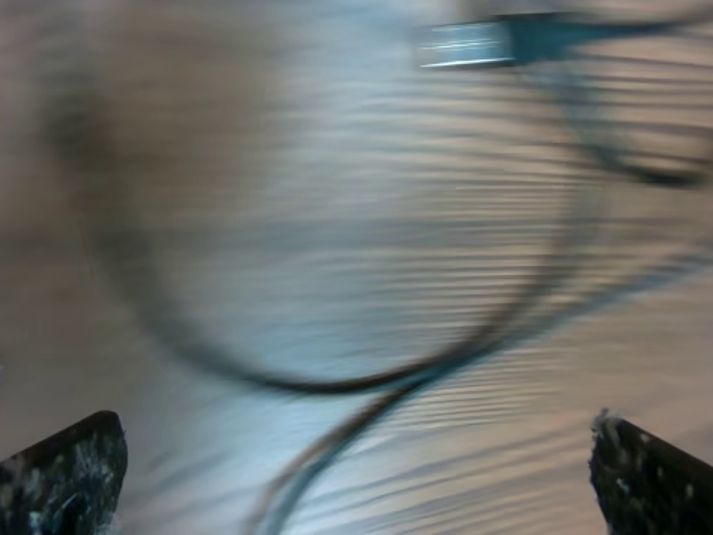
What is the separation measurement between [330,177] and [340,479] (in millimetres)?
125

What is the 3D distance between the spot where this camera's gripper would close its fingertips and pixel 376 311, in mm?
83

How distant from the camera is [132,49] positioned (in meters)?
0.132

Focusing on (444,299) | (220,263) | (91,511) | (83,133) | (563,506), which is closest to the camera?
(91,511)

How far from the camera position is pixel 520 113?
159mm

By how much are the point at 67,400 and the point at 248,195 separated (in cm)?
9.5

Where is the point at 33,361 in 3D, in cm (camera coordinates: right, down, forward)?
(-10.6, 3.1, 15.8)

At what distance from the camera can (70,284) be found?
151mm

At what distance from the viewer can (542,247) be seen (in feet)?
0.588

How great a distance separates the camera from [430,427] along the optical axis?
0.654ft

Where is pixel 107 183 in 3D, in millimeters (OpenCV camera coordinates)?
(-74, -25, 143)

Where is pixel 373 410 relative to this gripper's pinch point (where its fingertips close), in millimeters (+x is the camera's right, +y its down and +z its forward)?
(7, 23, 96)

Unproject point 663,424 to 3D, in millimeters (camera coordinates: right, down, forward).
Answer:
(147, 75, 226)

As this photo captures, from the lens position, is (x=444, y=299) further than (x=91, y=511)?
Yes

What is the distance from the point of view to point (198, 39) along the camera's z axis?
0.442ft

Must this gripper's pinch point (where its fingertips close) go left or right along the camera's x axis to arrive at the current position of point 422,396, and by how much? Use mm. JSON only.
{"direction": "right", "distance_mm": 26}

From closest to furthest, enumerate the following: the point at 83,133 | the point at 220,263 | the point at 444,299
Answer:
the point at 83,133
the point at 220,263
the point at 444,299

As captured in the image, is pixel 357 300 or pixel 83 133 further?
pixel 357 300

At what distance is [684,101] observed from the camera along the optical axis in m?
0.169

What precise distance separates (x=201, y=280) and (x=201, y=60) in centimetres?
6.7

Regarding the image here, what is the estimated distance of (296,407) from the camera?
18.3cm

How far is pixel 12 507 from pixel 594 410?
0.710ft

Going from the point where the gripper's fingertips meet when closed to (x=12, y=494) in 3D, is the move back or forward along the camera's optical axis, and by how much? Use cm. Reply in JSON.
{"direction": "back", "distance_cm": 2.9}

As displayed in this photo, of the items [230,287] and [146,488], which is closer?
[230,287]

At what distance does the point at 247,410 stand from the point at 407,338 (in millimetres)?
66

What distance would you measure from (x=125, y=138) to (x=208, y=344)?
7.1 centimetres

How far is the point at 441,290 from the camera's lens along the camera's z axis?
0.582 feet
